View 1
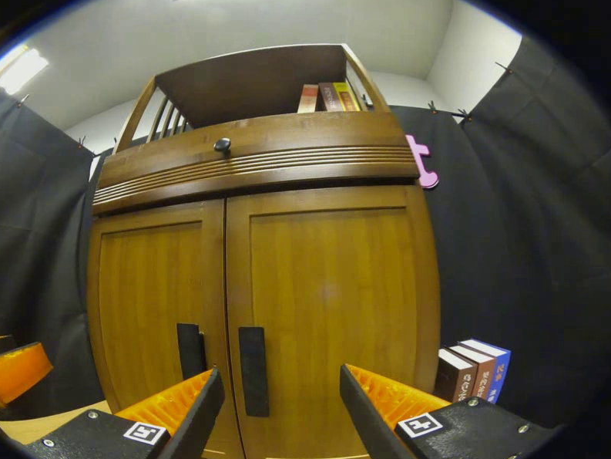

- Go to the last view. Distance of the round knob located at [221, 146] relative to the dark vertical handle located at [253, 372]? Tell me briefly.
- Best guess: 37.4 centimeters.
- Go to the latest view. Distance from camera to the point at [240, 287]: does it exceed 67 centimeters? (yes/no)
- No.
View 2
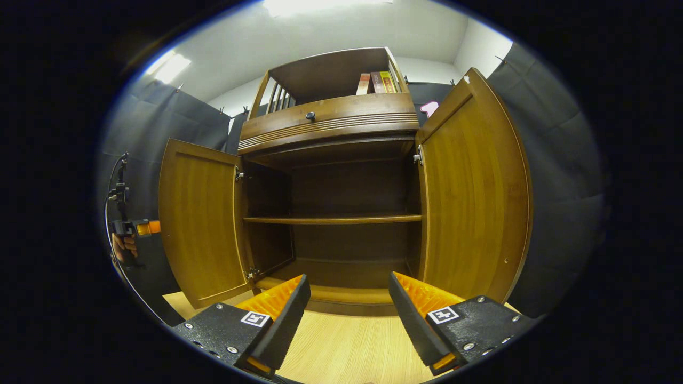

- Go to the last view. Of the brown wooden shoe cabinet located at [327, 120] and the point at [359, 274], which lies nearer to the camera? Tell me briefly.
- the brown wooden shoe cabinet located at [327, 120]
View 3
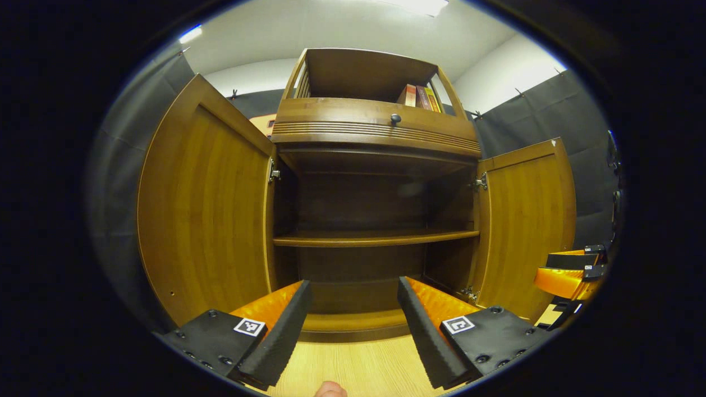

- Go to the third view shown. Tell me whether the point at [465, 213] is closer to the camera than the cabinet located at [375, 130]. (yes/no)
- No.
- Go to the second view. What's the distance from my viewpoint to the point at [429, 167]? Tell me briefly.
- 35.3 centimeters from the camera.
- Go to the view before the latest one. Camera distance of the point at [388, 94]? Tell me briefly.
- Approximately 41.5 centimeters.
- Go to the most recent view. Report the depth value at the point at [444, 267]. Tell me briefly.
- Close to 57.8 centimeters.
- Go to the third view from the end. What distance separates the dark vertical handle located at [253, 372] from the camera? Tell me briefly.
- Around 25.1 centimeters.
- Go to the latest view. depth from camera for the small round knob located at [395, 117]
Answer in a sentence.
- I'd say 38.7 centimeters.
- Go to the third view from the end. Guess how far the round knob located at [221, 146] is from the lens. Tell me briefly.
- Maybe 35.6 centimeters.
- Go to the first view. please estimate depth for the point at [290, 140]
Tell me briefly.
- About 37.4 centimeters.
